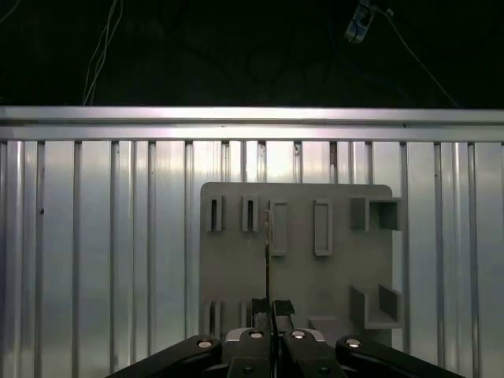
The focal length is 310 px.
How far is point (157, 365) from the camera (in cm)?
9.0
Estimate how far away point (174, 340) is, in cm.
33.2
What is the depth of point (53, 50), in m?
1.19
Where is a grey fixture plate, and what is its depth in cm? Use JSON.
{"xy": [331, 251], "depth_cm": 32.3}
